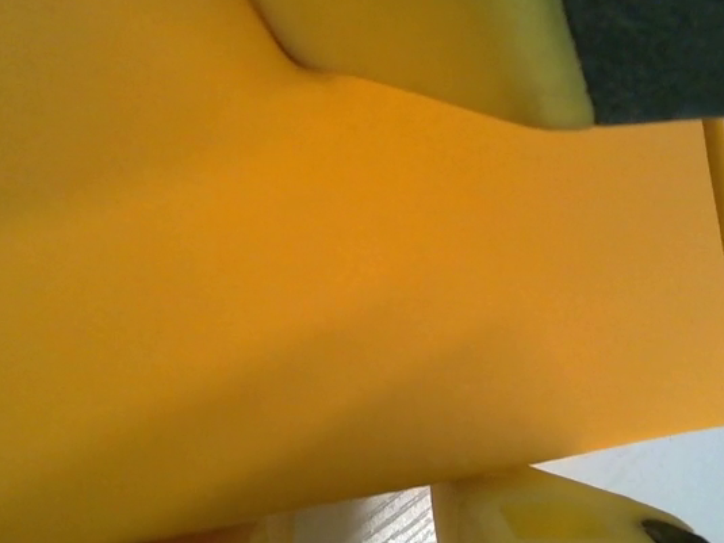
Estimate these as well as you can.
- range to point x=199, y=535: 6.1 centimetres
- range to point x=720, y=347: 8.7 centimetres
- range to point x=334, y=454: 6.4 centimetres
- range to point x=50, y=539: 5.3 centimetres
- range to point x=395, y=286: 6.7 centimetres
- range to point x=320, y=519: 9.7 centimetres
